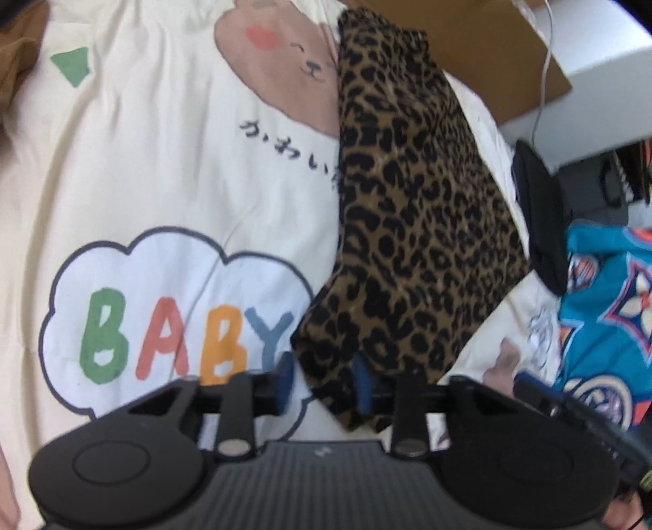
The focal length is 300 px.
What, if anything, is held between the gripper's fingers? Nothing clearly held
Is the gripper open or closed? Open
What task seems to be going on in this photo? The gripper seems to be handling or folding a piece of clothing laid out on a bed-like surface.
How far does the surface at column 548, row 230 lie from the point of view of this shot? Answer in centimeters. ~44.7 centimetres
